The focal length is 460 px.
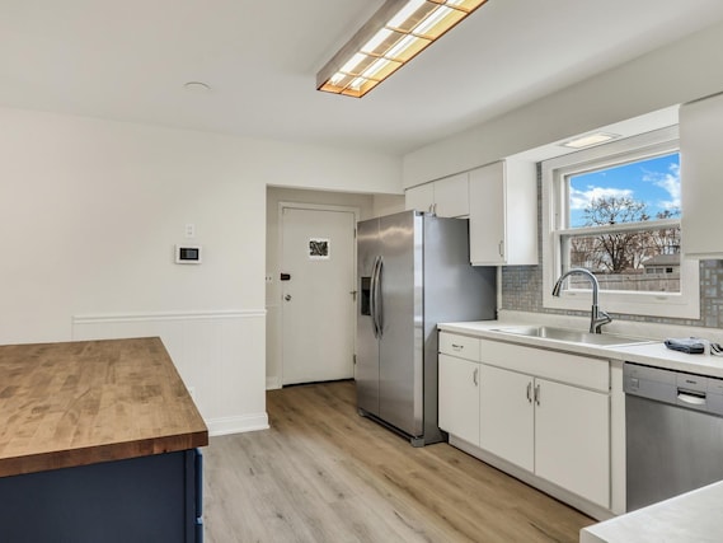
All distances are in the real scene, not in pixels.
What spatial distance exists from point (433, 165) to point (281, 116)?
55.0 inches

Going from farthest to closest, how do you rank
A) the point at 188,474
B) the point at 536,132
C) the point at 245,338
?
the point at 245,338 → the point at 536,132 → the point at 188,474

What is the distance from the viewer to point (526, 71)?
2524mm

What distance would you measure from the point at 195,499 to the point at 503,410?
2.11 meters

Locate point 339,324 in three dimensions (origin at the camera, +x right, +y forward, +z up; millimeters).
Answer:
(-246, 5162, -595)

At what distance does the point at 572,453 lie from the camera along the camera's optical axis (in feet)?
7.78

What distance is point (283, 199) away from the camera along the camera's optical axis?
486cm

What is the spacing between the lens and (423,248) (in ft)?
11.0

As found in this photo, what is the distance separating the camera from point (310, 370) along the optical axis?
5014mm

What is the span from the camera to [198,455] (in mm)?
1124

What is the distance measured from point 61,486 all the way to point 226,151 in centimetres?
302

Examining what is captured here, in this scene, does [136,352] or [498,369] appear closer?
[136,352]

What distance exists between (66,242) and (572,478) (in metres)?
3.42

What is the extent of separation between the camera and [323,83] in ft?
7.84

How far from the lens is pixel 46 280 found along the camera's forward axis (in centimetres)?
306

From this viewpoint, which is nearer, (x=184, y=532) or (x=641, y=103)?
(x=184, y=532)

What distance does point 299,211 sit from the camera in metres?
4.94

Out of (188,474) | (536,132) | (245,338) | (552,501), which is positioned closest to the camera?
(188,474)

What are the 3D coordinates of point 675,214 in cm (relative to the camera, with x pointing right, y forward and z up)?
(172, 261, 31)

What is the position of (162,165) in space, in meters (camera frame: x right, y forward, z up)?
(-1.50, 3.42, 0.79)

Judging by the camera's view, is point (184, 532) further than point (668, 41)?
No

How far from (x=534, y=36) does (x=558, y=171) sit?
132 centimetres

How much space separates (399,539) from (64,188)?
9.93 ft
